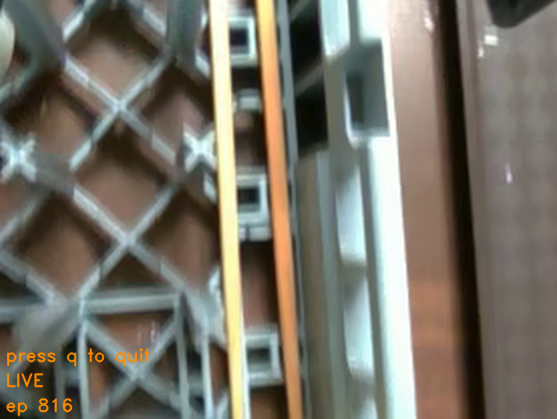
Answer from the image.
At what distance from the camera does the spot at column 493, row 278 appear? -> approx. 0.307m
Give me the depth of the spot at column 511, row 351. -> approx. 0.308m
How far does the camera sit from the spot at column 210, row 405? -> approx. 0.270m
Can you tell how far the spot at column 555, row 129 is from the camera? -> approx. 0.315m
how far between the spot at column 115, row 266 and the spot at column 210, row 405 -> approx. 0.070m
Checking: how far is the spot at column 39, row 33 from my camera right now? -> approx. 0.231m
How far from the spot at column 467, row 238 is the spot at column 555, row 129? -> approx. 0.068m
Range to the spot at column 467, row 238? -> approx. 0.307m
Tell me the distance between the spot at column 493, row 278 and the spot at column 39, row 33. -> approx. 0.222m
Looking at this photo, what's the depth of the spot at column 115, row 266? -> approx. 0.273m
